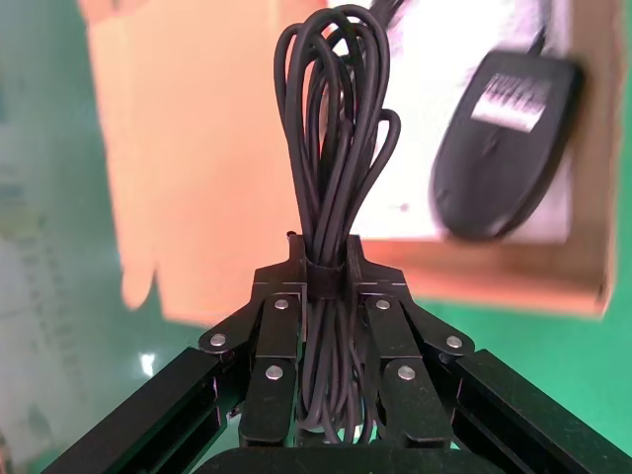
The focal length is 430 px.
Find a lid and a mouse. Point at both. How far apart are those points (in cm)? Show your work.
Lid: pixel (198, 178), depth: about 40.3 cm
Mouse: pixel (500, 148), depth: about 23.2 cm
Offset across the image: about 20.4 cm
Depth offset = 40.3 - 23.2 = 17.1 cm
Straight-line distance = sqrt(offset across the image^2 + depth offset^2) = sqrt(20.4^2 + 17.1^2) = 26.6 cm
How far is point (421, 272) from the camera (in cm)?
30.3
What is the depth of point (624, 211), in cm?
22.4
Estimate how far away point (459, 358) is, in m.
0.102
